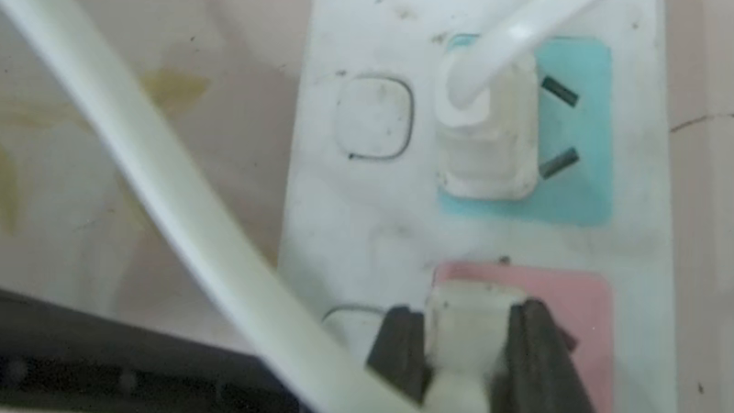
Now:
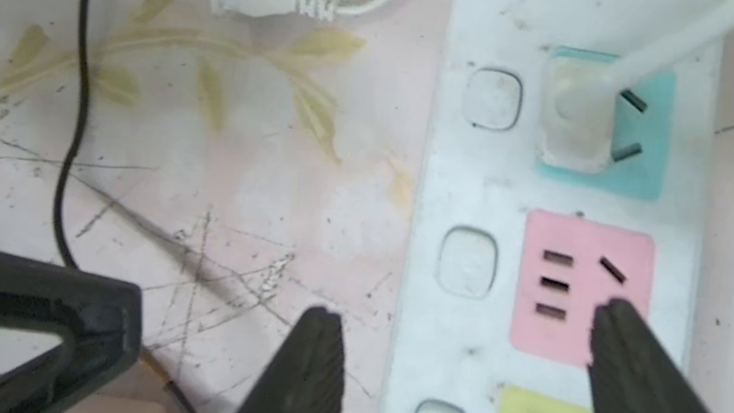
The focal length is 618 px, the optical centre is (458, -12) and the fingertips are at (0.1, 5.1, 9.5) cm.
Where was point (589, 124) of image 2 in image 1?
[502, 120]
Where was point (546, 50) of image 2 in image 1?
[440, 41]
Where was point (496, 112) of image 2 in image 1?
[380, 134]
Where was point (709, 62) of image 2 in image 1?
[651, 29]
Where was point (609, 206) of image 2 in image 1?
[544, 242]
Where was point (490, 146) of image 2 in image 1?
[375, 182]
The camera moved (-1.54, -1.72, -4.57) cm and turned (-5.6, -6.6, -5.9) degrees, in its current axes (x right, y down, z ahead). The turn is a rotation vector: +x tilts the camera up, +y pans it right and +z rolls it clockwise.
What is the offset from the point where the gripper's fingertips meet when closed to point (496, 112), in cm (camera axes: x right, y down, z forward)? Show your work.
In image 1: (380, 134)
Lens distortion: small
With the camera's turn undone = (380, 134) rotated by (5.6, 6.6, 5.9) degrees = (441, 66)
Shift in x = 441 - 496 = -55 px
Pixels from centre = 441 - 458 = -17 px
Depth = (focal length · move right - pixels from centre · move ahead) / shift = (618 · (-1.54) - (-17) · (-4.57)) / (-55) = (-951.72 - 77.69) / (-55) = -1029.41 / (-55) = 18.7 cm
Right of the camera ≈ 1.2 cm
Down from the camera ≈ 3.5 cm
Offset = (right, down, depth) - fingertips = (1.2, 3.5, 18.7) - (0.1, 5.1, 9.5) = (1.1, -1.6, 9.2) cm
Would the fingertips close on that exact spot? no
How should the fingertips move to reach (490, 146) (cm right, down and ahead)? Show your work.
In image 1: (375, 182)
Lens distortion: small
With the camera's turn undone = (375, 182) rotated by (5.6, 6.6, 5.9) degrees = (432, 110)
Shift in x = 432 - 490 = -58 px
Pixels from centre = 432 - 458 = -26 px
Depth = (focal length · move right - pixels from centre · move ahead) / shift = (618 · (-1.54) - (-26) · (-4.57)) / (-58) = (-951.72 - 118.82) / (-58) = -1070.54 / (-58) = 18.5 cm
Right of the camera ≈ 0.9 cm
Down from the camera ≈ 4.4 cm
Offset = (right, down, depth) - fingertips = (0.9, 4.4, 18.5) - (0.1, 5.1, 9.5) = (0.8, -0.7, 9.0) cm
Would the fingertips close on that exact spot? no
